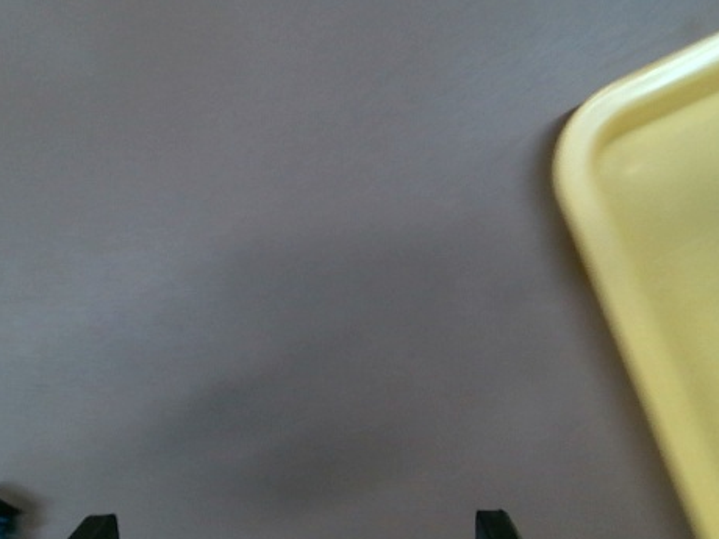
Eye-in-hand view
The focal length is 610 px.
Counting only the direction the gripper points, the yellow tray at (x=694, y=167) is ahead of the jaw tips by 12.9 centimeters.
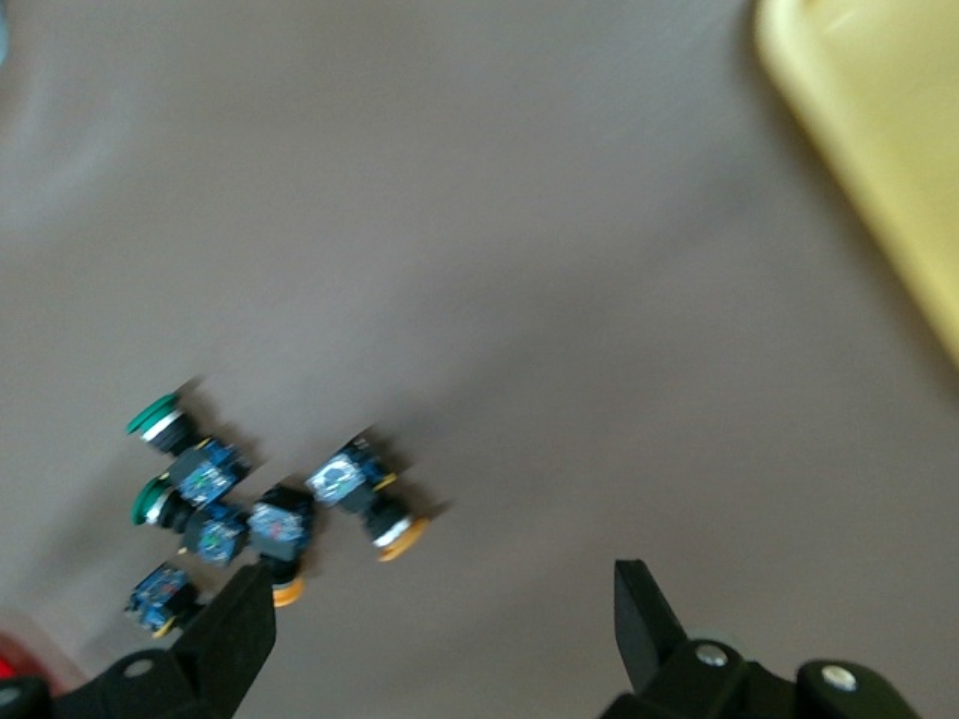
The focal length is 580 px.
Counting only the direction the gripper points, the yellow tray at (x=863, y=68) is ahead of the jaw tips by 13.0 centimeters.
